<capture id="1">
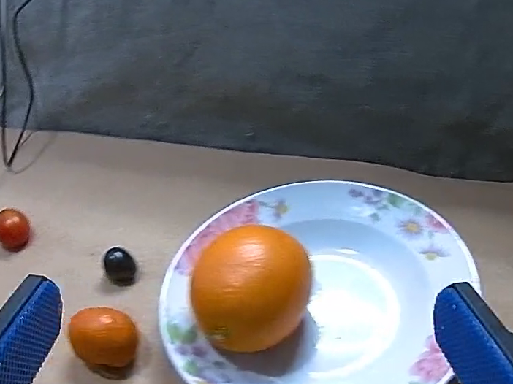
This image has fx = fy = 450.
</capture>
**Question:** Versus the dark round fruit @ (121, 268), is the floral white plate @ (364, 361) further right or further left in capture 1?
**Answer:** right

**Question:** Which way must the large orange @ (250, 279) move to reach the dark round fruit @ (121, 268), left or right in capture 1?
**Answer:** left

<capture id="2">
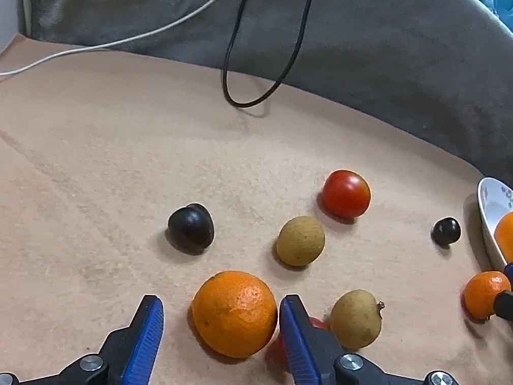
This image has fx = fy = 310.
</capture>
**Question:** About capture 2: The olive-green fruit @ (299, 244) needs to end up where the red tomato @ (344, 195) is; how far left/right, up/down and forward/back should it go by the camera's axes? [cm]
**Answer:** right by 3.6 cm, up by 2.8 cm and forward by 2.6 cm

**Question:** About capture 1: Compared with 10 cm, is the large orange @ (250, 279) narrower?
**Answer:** yes

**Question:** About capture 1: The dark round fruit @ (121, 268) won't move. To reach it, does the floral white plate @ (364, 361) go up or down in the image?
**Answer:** up

